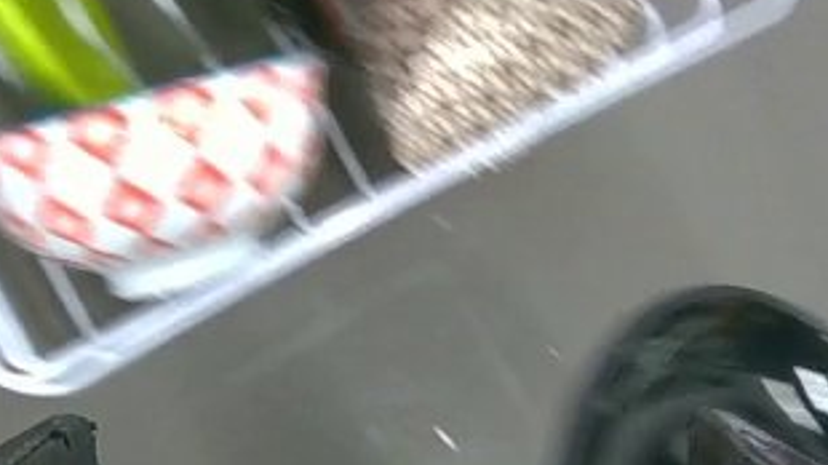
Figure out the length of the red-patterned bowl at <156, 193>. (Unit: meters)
0.097 m

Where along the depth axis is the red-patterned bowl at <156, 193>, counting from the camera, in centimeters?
29.0 cm

